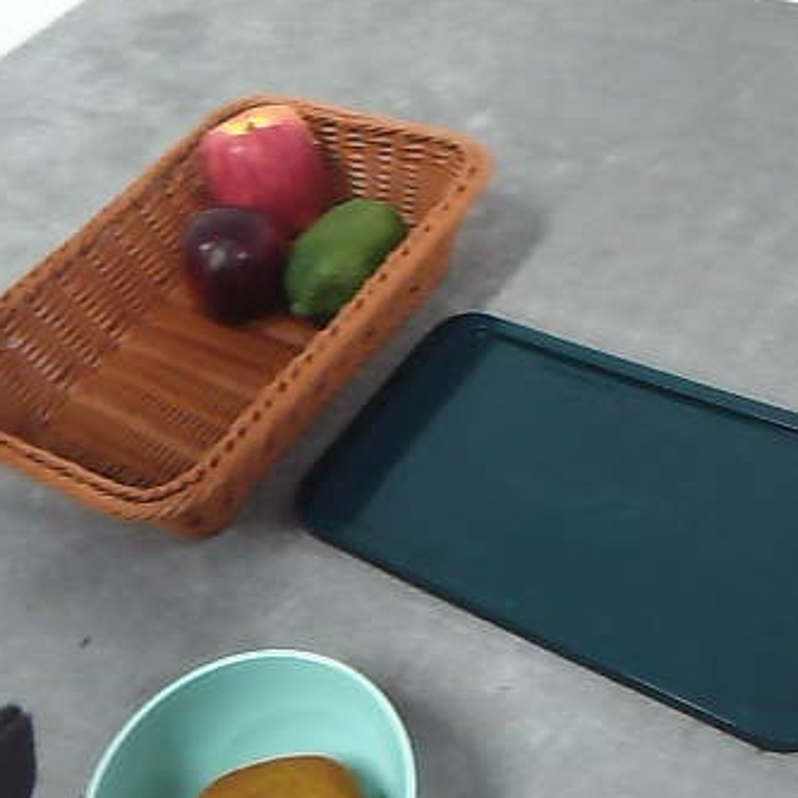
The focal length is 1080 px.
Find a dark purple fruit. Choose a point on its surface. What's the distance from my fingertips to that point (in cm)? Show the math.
Where the fingertips would meet: pixel (437, 738), depth: about 12.3 cm
Dark purple fruit: pixel (231, 260), depth: about 57.0 cm
Ahead = object depth - fingertip depth = 57.0 - 12.3 = 44.7 cm
Right of the fingertips: about -10.5 cm
Down from the fingertips: about -14.5 cm
Total distance = sqrt(ahead^2 + right^2 + down^2) = sqrt(44.7^2 + (-10.5)^2 + (-14.5)^2) = 48.2 cm
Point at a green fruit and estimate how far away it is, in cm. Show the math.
Position in the image: (341, 260)
Edge pixels: (288, 306), (384, 203)
Apparent size = sqrt((384 - 288)^2 + (306 - 203)^2) = 141 px
Physical size: about 7.6 cm
Depth = focal length * physical size / apparent size = 1080 * 7.6 / 141 = 58.2 cm
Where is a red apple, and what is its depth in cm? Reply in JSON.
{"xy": [269, 159], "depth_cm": 60.2}
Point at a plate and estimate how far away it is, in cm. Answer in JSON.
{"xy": [626, 518], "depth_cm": 49.2}
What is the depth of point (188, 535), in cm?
52.0
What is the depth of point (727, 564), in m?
0.47
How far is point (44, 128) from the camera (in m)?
0.80
